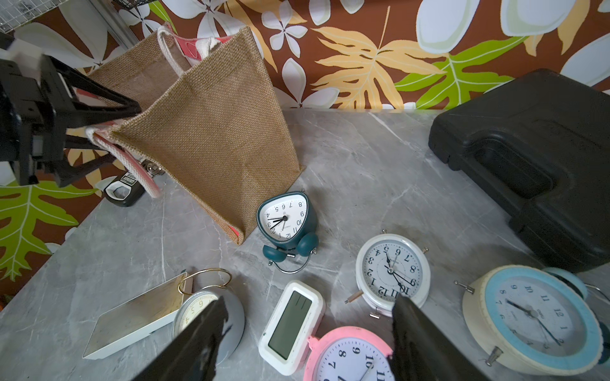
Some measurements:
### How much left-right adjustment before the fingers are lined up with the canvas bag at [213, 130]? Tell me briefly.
It's 0.119 meters to the left.

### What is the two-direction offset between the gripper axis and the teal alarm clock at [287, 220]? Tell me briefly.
Go 0.027 meters to the left and 0.096 meters down.

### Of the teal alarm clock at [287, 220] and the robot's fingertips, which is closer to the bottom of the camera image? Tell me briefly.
The robot's fingertips are nearer the bottom of the camera image than the teal alarm clock at [287, 220].

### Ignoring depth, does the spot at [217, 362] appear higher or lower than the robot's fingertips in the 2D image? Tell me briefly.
The spot at [217, 362] is lower in the 2D image.

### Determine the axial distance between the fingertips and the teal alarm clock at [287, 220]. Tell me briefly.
It's 0.209 meters.

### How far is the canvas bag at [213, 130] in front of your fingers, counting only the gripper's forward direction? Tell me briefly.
That'd be 0.213 meters.

